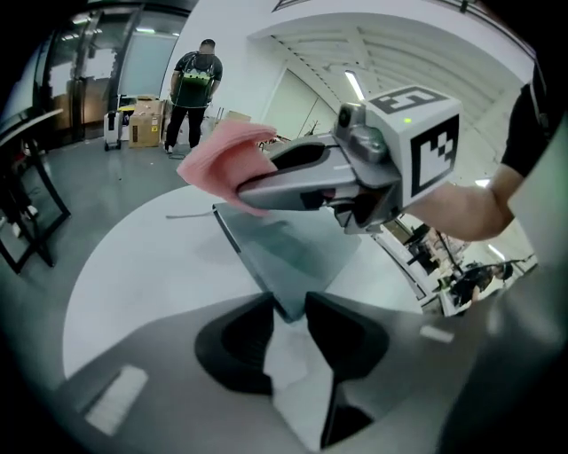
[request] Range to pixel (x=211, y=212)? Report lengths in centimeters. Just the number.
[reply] 14.8
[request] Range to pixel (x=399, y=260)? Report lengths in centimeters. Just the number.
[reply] 87.1
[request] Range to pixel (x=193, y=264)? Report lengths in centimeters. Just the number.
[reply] 9.8
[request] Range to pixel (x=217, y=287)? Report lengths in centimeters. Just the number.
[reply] 9.5
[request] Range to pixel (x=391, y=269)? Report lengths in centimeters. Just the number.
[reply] 24.5
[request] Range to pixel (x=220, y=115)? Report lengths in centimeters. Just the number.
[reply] 195.5
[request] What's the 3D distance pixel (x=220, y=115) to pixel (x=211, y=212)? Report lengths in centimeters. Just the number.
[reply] 304.0
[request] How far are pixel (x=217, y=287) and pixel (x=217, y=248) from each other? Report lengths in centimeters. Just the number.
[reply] 3.9
